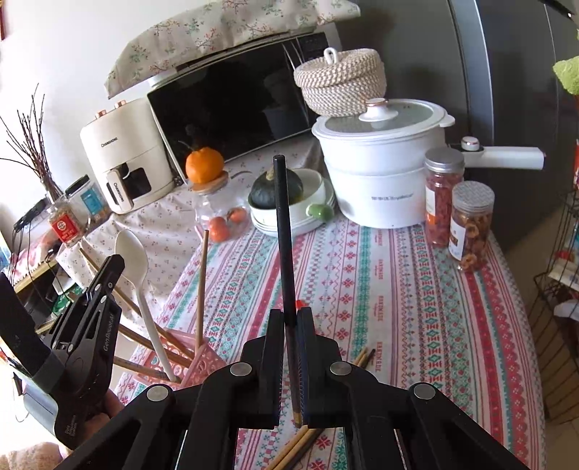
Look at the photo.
**The spot at pixel (498, 307) and the spot at pixel (158, 179): which of them is farther from the lens?**
The spot at pixel (158, 179)

**Give a pixel on a pink basket, and its distance along the optical axis in cm.**
(203, 361), 25 cm

**Find the white spoon. Give the pixel, then the depth in cm.**
(131, 253), 23 cm

**Find the depth of the spot at pixel (383, 290). Answer in cm.**
~36 cm

**Can the camera see the table right now? Yes or no?**
Yes

